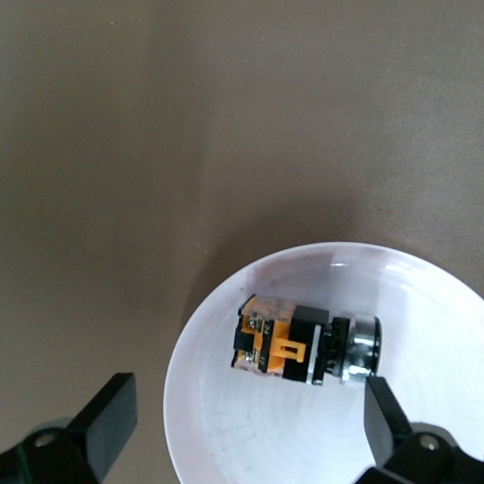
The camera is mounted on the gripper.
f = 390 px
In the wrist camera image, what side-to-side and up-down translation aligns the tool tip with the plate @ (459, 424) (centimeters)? Translate 10.3 cm right and 3.6 cm down.
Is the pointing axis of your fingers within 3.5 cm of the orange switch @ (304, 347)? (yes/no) yes
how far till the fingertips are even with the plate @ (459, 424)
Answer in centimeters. 2.9 cm from the fingertips.
